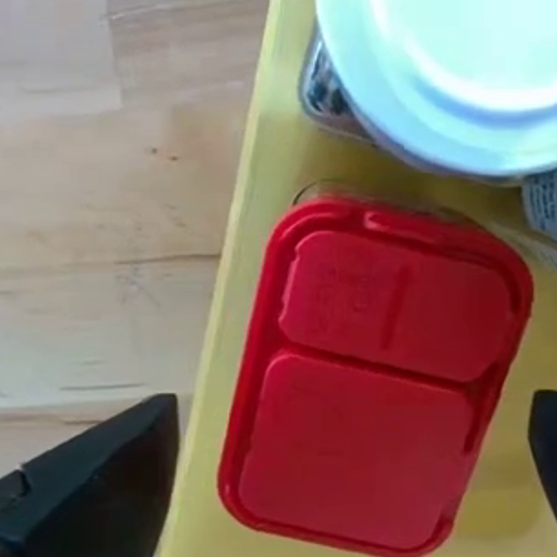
If this photo were turned upside down, which would then appear higher in it: the red block at (375, 403) or the white-lidded jar?
the red block

To swap the white-lidded jar and the red block at (375, 403), which way should someone at the camera slide the red block at (375, 403), left or right?
right

Moving the red block at (375, 403) and the white-lidded jar only sideways so that one eclipses the other as seen from the camera, which does the eclipsing, the red block at (375, 403) or the white-lidded jar?
the white-lidded jar

Which is nearer to bumping into the bottom border of the picture: the white-lidded jar or the red block at (375, 403)?
the red block

Would a gripper starting at the right edge of the image have more or less risk of hitting the white-lidded jar than one at the left edge?
more

